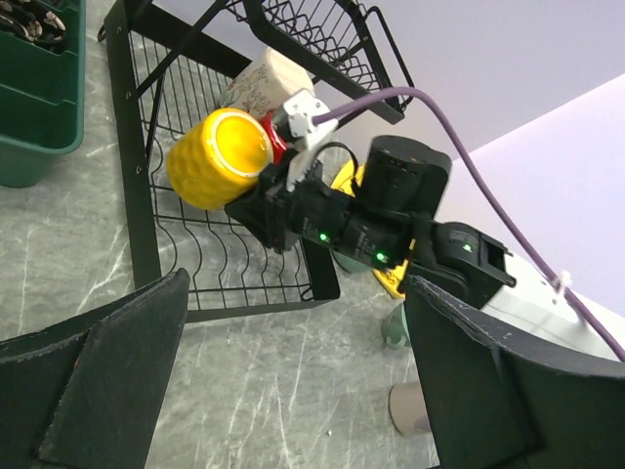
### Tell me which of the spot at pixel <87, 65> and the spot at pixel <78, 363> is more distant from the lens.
The spot at pixel <87, 65>.

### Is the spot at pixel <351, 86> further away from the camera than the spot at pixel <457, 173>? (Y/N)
N.

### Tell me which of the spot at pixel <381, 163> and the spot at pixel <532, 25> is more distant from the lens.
The spot at pixel <532, 25>.

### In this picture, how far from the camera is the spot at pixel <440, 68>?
~78.0 cm.

